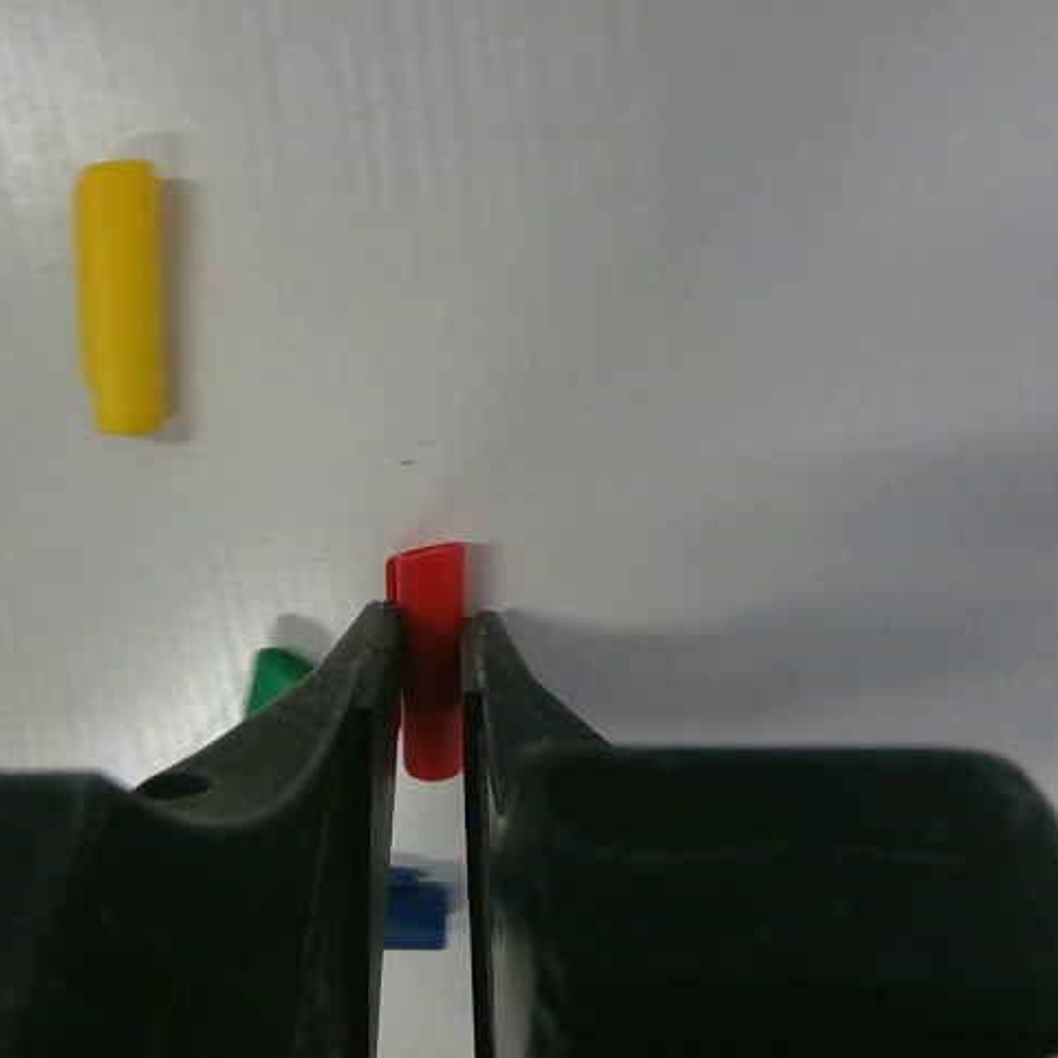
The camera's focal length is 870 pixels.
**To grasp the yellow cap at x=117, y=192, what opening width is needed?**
0.012 m

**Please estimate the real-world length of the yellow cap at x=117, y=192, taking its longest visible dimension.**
0.041 m

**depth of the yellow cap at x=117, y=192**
0.129 m

